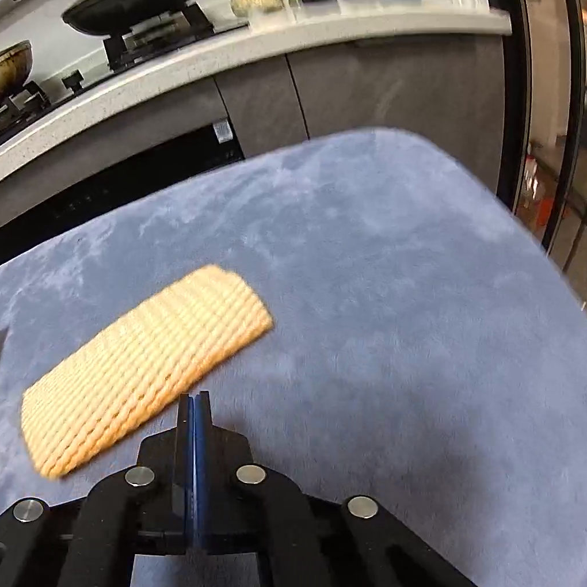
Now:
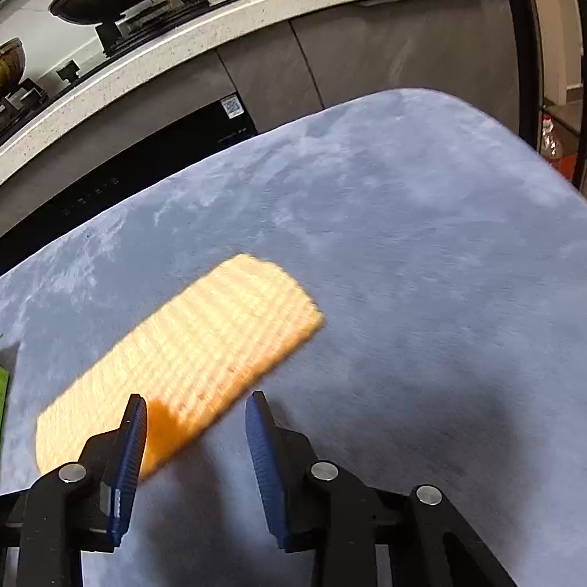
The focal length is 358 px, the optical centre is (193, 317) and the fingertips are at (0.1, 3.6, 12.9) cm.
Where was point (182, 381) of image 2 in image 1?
[152, 364]
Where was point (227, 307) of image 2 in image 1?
[194, 307]
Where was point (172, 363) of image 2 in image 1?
[145, 349]
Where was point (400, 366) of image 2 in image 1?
[335, 364]
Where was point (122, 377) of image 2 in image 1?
[103, 358]
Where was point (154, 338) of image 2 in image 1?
[132, 328]
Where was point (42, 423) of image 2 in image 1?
[27, 397]
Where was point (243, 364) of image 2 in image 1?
[203, 353]
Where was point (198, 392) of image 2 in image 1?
[165, 373]
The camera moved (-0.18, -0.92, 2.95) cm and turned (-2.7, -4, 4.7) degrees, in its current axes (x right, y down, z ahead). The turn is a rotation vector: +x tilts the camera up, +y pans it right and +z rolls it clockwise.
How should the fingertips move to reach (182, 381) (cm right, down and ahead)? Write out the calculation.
In image 1: (152, 364)
Lens distortion: small
Corrected for the turn = (152, 364) rotated by (2.7, 4, -4.7) degrees = (181, 349)
Parallax in y = 349 - 381 = -32 px
Pixels from centre = 349 - 317 = 32 px
Depth = (focal length · move down - pixels from centre · move ahead) / parallax = (358 · (-0.92) - 32 · 2.95) / (-32) = (-329.36 - 94.4) / (-32) = -423.76 / (-32) = 13.2 cm
Right of the camera = (x - centre x) · depth / focal length = (182 - 193) · 13.2 / 358 = -0.4 cm
Down from the camera = (y - centre y) · depth / focal length = (381 - 317) · 13.2 / 358 = 2.4 cm
From the fingertips = (right, down, depth) - fingertips = (-0.4, 2.4, 13.2) - (0.1, 3.6, 12.9) = (-0.5, -1.2, 0.3) cm
Between the fingers? maybe
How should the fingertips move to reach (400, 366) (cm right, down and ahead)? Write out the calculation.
In image 1: (335, 364)
Lens distortion: too large to triangulate
Depth by eye ≈ 11.3 cm
Right of the camera ≈ 7.5 cm
Down from the camera ≈ 1.8 cm
From the fingertips = (right, down, depth) - fingertips = (7.5, 1.8, 11.3) - (0.1, 3.6, 12.9) = (7.4, -1.8, -1.6) cm
Between the fingers? no
